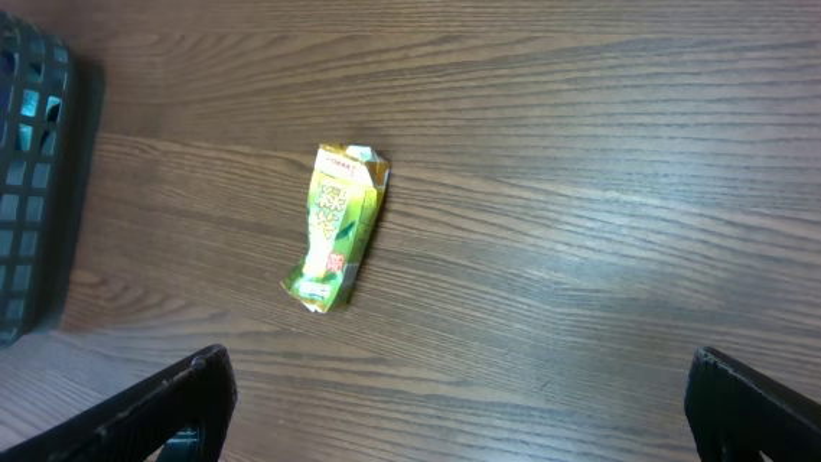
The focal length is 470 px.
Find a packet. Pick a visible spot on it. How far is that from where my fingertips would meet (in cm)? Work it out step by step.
Where the fingertips would meet: pixel (456, 371), depth ≈ 9.5 cm
Packet: pixel (351, 168), depth ≈ 38.6 cm
Forward = object depth - fingertip depth = 38.6 - 9.5 = 29.1 cm
Right of the fingertips ≈ -8.7 cm
Down from the fingertips ≈ -6.1 cm
Distance = sqrt(forward^2 + right^2 + down^2) = sqrt(29.1^2 + (-8.7)^2 + (-6.1)^2) = 31.0 cm
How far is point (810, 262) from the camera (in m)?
0.301
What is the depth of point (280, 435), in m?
0.424
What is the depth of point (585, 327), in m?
0.344
